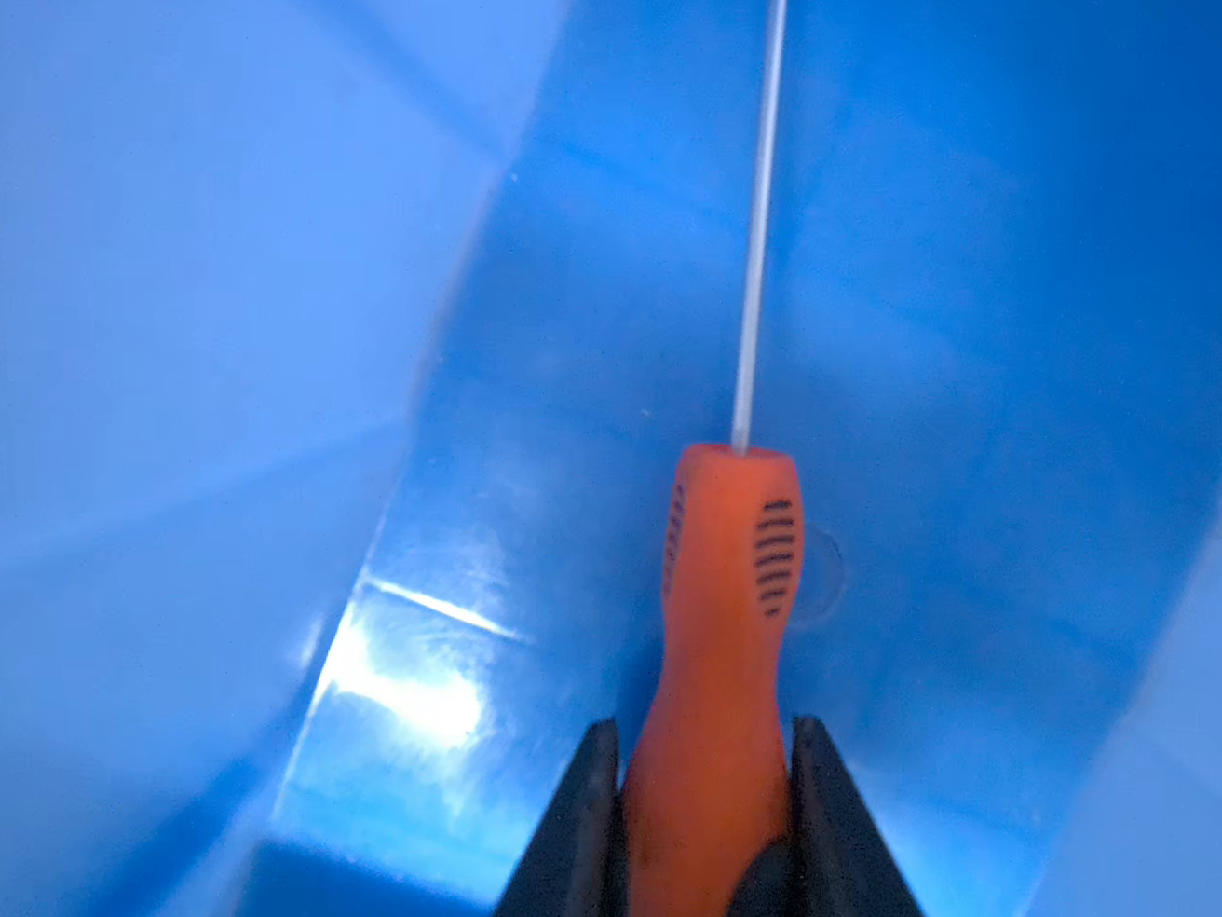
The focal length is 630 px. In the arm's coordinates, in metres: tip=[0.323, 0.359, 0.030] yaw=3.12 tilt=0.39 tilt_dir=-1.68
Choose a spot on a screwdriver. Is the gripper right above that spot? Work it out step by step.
Screwdriver: at (703, 800)
Going straight down, the gripper lands at: (698, 755)
Gap right in the image ≈ 0.000 m
Gap up in the image ≈ 0.007 m (as if seen from straight overhead; perspective puts the point's pixel below the landing spot)
Image right, in the arm's axes = (cos(yaw), sin(yaw)) = (cos(3.12), sin(3.12)) = (-1.000, 0.022)
Image up, in the arm's axes = (-sin(yaw), cos(yaw)) = (-0.022, -1.000)
Move = gap right · image right + gap up · image up = 0.000 · (-1.000, 0.022) + 0.007 · (-0.022, -1.000) = (0.000, -0.007) m
Goal = tip + move = (0.323, 0.359) + (0.000, -0.007) = (0.323, 0.352) m
Distance to move = √(0.000² + (-0.007)²) = 0.007 m
Lined up (within 0.02 m)? 0.007 < 0.02, so yes
